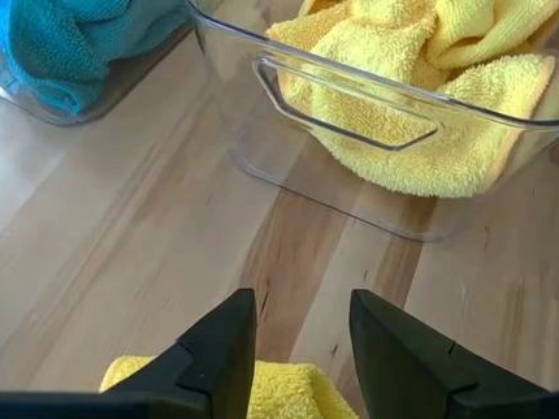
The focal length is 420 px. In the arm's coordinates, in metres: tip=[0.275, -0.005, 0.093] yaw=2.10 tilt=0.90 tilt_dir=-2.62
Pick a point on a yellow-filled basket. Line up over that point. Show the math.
Yellow-filled basket: pixel (410, 130)
Where the gripper would land: (292, 392)
Error right in the image ≈ 0.046 m
Error up in the image ≈ 0.082 m
Image right, in the arm's axes = (cos(yaw), sin(yaw)) = (cos(2.10), sin(2.10)) = (-0.505, 0.863)
Image up, in the arm's axes = (-sin(yaw), cos(yaw)) = (-0.863, -0.505)
Move = error right * image right + error up * image up = 0.046 * (-0.505, 0.863) + 0.082 * (-0.863, -0.505) = (-0.094, -0.002) m
New position = tip + move = (0.275, -0.005) + (-0.094, -0.002) = (0.181, -0.007) m
Length of the move = sqrt((-0.094)^2 + (-0.002)^2) = 0.094 m
Already lined up (within 0.02 m)? 0.094 >= 0.02, so no
